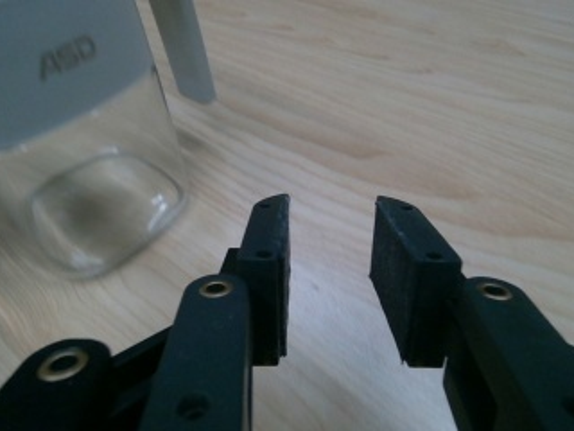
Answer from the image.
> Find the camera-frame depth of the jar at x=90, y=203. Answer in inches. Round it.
7 in
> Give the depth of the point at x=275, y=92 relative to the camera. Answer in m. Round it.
0.24 m
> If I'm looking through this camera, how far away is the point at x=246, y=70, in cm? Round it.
26 cm
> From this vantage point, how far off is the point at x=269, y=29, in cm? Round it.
30 cm
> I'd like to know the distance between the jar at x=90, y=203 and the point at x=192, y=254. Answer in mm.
48 mm
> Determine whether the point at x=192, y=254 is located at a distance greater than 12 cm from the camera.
yep
